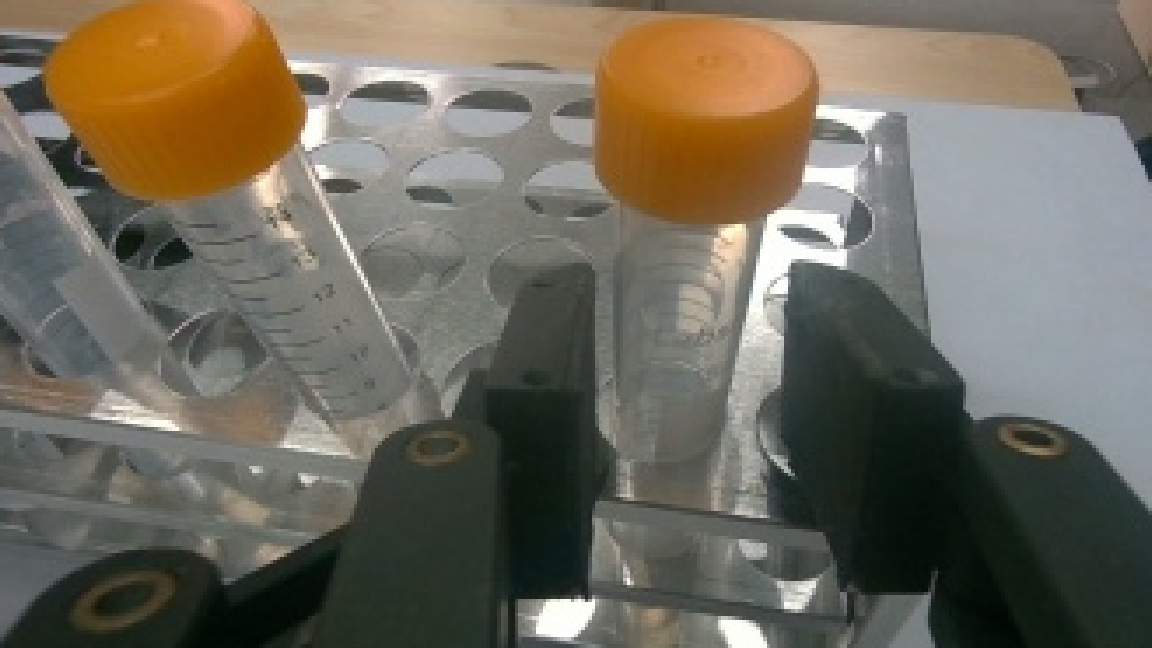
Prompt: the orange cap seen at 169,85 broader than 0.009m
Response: yep

